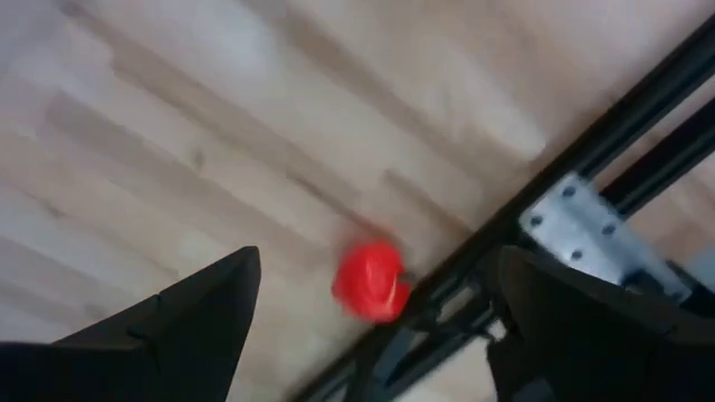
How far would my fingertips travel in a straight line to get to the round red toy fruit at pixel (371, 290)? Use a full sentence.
The round red toy fruit at pixel (371, 290) is located 16.7 centimetres from the end effector's fingertips.
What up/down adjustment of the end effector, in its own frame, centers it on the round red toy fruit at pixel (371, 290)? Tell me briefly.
It's 10.2 centimetres down.
